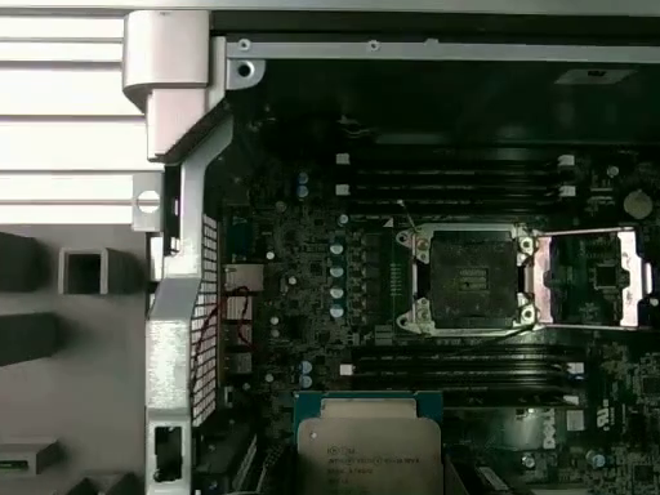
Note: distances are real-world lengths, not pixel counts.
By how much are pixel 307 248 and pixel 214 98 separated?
15.8 centimetres

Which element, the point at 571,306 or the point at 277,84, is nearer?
the point at 277,84

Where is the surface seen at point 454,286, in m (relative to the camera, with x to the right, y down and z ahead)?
(0.083, 0.026, 0.340)

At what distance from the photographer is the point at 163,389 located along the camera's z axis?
0.614 feet

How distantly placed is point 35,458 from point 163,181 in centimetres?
22.9

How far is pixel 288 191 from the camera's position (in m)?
0.348

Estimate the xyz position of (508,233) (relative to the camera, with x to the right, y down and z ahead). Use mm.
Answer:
(120, -9, 342)

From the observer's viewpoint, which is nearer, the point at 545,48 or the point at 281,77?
the point at 545,48

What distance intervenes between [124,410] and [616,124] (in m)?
0.368

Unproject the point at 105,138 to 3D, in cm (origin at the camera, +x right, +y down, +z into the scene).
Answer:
(-16.0, -7.8, 36.8)

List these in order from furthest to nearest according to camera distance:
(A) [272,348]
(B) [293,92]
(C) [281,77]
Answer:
(A) [272,348] > (B) [293,92] > (C) [281,77]

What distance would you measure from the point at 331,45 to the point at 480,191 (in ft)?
0.596

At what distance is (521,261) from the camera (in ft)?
1.121

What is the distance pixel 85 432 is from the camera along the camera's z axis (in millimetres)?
345

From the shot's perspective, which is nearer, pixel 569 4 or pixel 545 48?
pixel 545 48

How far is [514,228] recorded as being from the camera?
0.344m

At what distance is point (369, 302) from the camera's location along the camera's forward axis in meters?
0.338

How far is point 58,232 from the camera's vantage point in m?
0.359

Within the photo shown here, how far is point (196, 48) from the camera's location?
0.650 ft

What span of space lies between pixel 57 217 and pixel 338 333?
0.705 feet

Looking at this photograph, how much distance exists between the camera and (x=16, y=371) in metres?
0.348

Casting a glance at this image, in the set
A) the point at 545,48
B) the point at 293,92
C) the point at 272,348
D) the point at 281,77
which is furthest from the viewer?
the point at 272,348

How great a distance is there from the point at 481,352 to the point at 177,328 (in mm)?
220
